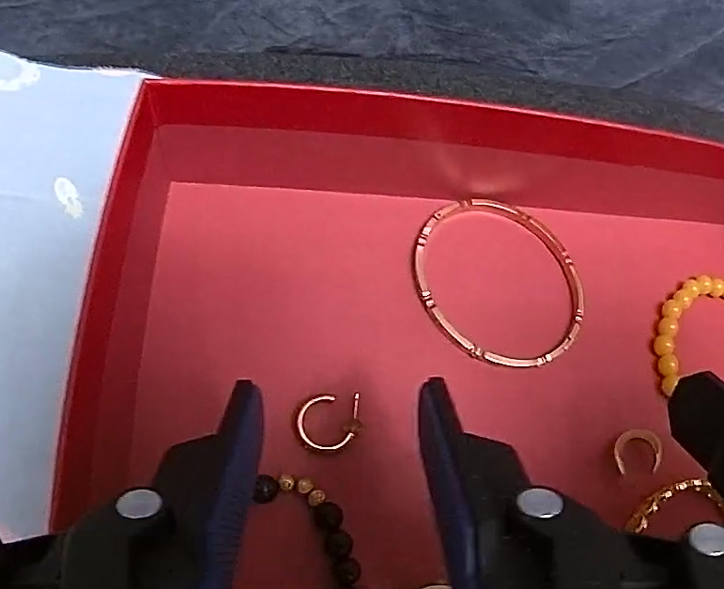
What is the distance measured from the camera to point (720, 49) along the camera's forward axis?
2.074 ft

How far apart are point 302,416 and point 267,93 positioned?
3.54 inches

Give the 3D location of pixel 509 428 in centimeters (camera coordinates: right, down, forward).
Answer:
(4.4, 4.1, 16.8)

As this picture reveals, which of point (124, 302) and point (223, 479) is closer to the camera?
point (223, 479)

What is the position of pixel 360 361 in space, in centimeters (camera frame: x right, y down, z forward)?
(0.0, 2.0, 17.0)

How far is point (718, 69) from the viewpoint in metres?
0.666

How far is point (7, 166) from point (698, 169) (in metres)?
0.251

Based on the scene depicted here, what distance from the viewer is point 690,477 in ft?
0.548

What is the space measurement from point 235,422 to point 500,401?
0.307 ft

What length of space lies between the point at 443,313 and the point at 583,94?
0.136m

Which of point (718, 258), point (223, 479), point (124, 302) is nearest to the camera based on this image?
point (223, 479)

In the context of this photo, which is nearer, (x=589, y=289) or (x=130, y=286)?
(x=130, y=286)

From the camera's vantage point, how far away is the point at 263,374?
0.164 m

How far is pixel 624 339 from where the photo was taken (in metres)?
0.184

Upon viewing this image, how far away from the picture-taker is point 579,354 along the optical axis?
0.592 feet

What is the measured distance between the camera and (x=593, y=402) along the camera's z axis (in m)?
0.174

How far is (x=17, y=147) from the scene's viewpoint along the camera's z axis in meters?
0.184

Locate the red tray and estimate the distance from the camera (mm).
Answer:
(94,329), 120 mm
